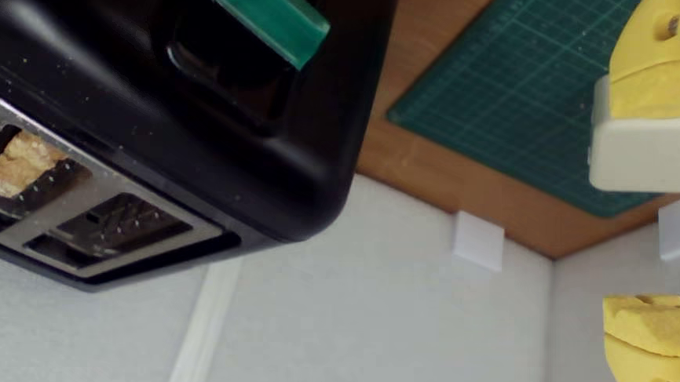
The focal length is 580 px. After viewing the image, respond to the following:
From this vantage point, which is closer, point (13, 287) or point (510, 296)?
point (13, 287)

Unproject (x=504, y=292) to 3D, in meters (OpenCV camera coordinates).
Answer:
(0.245, 0.152, 0.885)

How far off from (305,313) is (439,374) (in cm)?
20.4

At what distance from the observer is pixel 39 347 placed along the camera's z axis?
0.61m

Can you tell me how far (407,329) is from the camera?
0.80m

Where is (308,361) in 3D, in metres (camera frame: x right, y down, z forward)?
(-0.039, 0.215, 0.724)

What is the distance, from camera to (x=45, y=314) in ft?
2.05

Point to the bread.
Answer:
(18, 158)

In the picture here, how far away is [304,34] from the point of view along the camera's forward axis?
32.2cm

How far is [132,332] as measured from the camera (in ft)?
2.15

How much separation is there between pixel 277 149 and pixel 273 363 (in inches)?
17.40

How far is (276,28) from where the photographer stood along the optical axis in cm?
31.8

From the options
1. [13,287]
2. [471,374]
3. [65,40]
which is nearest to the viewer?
[65,40]

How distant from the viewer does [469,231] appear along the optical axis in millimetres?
890

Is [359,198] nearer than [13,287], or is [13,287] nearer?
[13,287]

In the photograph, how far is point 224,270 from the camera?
72.5 centimetres

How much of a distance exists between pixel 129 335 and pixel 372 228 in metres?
0.36

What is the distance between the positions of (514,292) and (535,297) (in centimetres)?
3.7
